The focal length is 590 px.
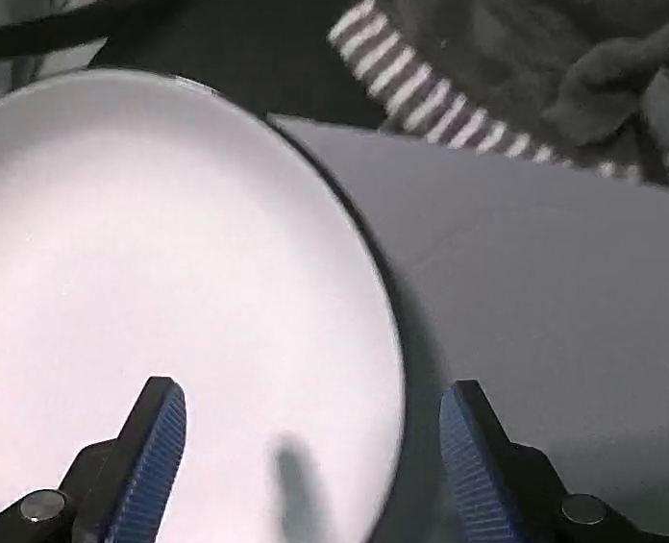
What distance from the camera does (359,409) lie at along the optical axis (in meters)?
0.140

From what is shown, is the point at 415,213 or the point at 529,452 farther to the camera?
the point at 415,213

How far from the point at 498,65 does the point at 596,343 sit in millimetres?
245

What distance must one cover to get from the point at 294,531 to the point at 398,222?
0.094 m

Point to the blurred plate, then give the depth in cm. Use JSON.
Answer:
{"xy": [104, 298], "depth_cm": 17.3}

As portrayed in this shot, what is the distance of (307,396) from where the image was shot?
6.17 inches

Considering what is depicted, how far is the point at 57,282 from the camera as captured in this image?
0.172 meters

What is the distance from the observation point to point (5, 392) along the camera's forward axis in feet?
0.568

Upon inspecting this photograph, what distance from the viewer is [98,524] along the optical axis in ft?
0.240

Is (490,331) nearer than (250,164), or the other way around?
(250,164)

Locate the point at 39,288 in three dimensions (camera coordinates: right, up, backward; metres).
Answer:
(-0.094, -0.006, -0.172)

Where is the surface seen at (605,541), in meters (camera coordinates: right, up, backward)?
(0.038, -0.038, -0.070)

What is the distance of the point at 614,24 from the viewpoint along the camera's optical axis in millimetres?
296

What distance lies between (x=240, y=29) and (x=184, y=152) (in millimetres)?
272

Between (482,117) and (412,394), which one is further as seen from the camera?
(482,117)

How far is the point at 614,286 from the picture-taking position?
0.564 feet

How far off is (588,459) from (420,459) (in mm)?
55

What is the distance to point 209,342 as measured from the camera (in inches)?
6.71
